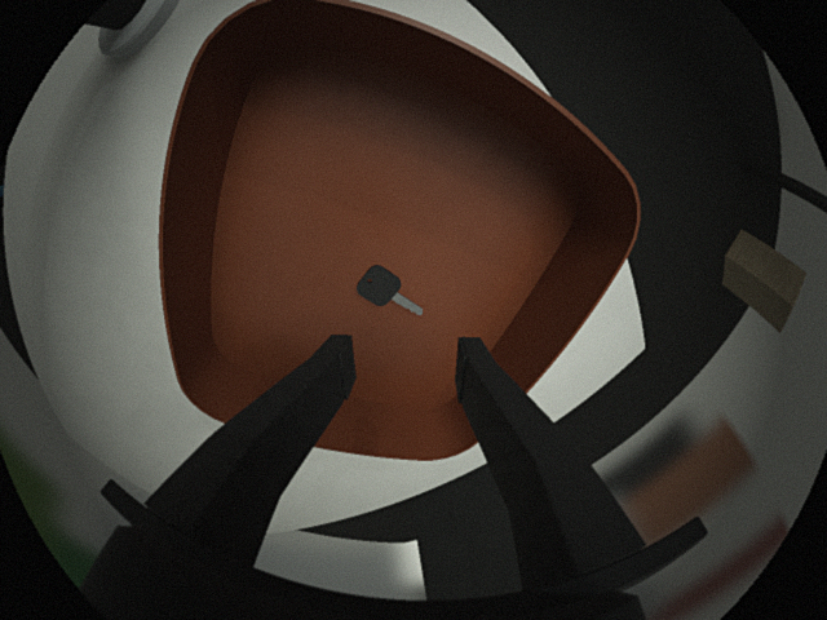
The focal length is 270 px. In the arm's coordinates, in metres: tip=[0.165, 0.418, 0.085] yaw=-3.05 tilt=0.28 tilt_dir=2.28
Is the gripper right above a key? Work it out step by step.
Key: pixel (384, 288)
Where the gripper would land: (391, 268)
Offset right in the image ~ -0.006 m
Offset up in the image ~ -0.014 m
Image right, in the arm's axes = (cos(yaw), sin(yaw)) = (cos(-3.05), sin(-3.05)) = (-0.996, -0.091)
Image up, in the arm's axes = (-sin(yaw), cos(yaw)) = (0.091, -0.996)
Move = offset right * image right + offset up * image up = -0.006 * (-0.996, -0.091) + (-0.014) * (0.091, -0.996) = (0.005, 0.014) m
Target = tip + move = (0.165, 0.418) + (0.005, 0.014) = (0.170, 0.432) m
Length of the move = sqrt(0.005**2 + 0.014**2) = 0.015 m
Lined up (within 0.02 m)? 0.015 < 0.02, so yes
